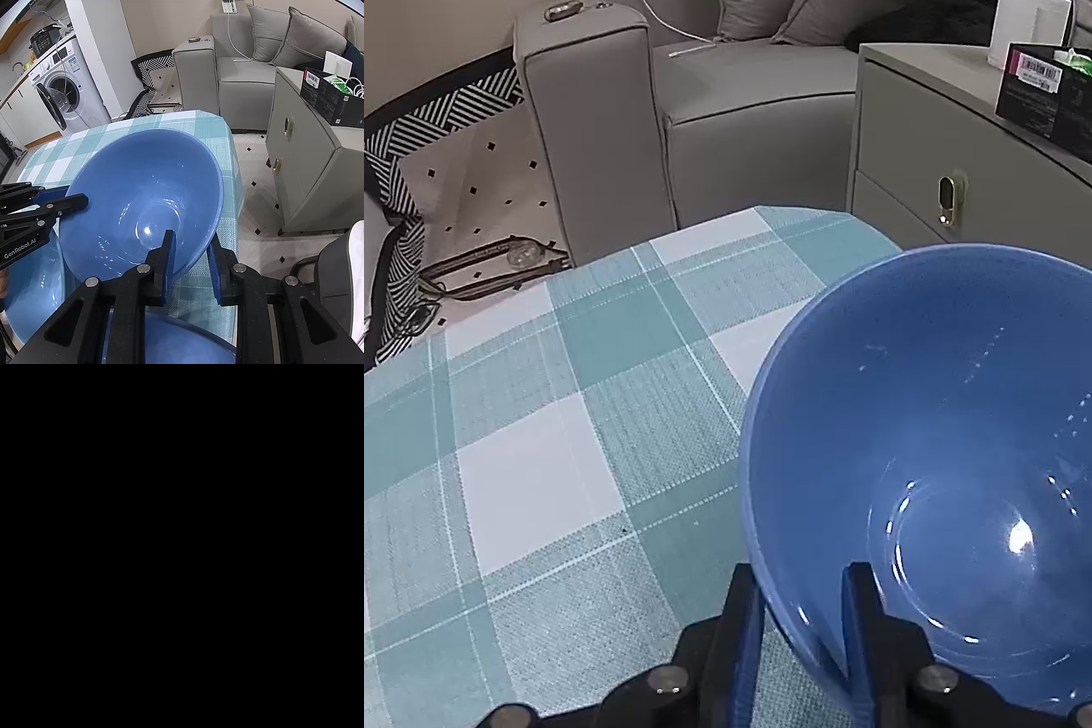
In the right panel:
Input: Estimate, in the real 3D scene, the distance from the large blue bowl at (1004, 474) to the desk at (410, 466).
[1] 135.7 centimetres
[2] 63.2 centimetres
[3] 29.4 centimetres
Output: [3] 29.4 centimetres
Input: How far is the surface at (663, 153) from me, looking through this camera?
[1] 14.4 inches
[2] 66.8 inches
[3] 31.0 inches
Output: [3] 31.0 inches
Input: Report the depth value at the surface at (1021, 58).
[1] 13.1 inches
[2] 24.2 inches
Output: [1] 13.1 inches
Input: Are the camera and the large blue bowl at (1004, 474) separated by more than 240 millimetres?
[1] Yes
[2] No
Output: [2] No
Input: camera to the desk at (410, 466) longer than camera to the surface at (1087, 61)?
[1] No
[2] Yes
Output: [1] No
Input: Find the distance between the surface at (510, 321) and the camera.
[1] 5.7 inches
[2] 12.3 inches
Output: [2] 12.3 inches
